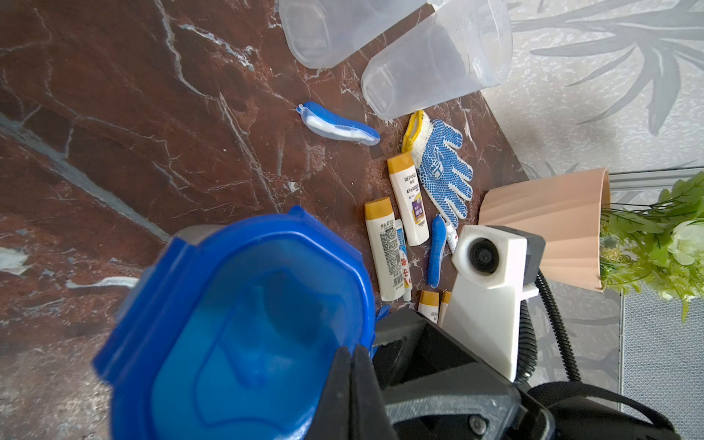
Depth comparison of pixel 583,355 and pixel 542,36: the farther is pixel 583,355.
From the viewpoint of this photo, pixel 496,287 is 14.4cm away.
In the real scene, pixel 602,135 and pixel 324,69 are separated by 70.0cm, point to point.
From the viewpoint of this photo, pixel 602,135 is 57.9cm away.
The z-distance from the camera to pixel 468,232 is 16.2cm.
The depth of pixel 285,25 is 22.7cm.
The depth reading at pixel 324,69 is 26.5cm.
